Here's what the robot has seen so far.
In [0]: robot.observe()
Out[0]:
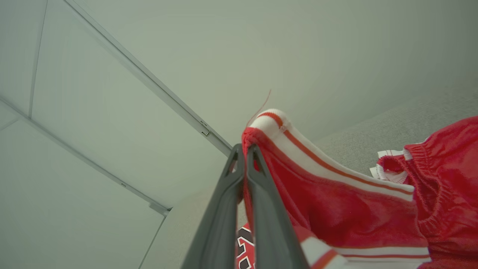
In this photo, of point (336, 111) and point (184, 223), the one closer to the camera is point (184, 223).
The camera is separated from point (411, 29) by 43 centimeters.
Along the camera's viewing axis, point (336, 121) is 64 centimeters out.
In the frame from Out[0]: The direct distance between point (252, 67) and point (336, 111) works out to 32 centimeters.
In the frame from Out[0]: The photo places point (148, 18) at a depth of 52 centimeters.
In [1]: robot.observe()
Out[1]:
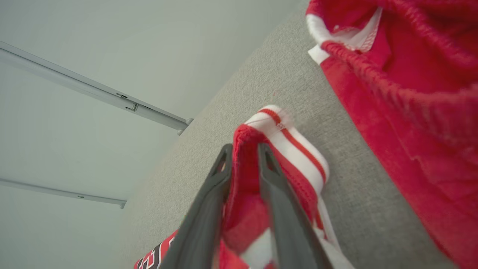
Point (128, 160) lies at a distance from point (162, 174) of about 69 centimeters.
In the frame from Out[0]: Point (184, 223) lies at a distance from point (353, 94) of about 64 centimeters.
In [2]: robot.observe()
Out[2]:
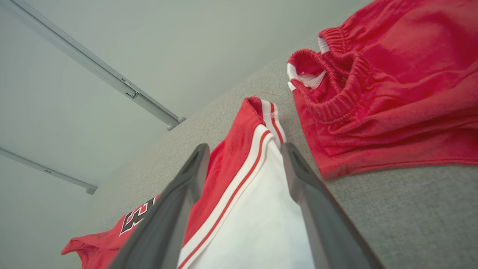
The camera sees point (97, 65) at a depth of 62 centimeters.
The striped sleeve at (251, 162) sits 16 centimeters from the camera.
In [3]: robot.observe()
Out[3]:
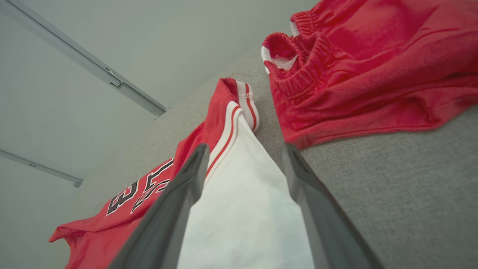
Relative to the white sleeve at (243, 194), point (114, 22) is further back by 40 centimeters.
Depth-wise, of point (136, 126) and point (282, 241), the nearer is point (282, 241).
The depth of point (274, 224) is 12 centimeters.
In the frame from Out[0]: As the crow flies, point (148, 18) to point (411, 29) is 69 centimeters.
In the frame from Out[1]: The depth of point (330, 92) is 13 centimeters.
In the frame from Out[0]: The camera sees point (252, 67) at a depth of 57 centimeters.
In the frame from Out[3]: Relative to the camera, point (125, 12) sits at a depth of 52 centimeters.
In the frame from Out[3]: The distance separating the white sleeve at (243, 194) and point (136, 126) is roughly 89 centimeters.
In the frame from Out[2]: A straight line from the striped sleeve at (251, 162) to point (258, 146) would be 2 centimeters long.
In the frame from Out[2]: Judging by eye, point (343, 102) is 12 centimeters from the camera.
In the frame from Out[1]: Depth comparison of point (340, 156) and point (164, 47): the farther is point (164, 47).
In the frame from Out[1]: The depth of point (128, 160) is 88 centimeters.
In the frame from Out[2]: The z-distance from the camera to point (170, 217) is 7 centimeters.
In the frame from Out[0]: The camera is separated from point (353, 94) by 57 centimeters.
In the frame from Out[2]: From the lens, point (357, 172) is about 13 centimeters away.
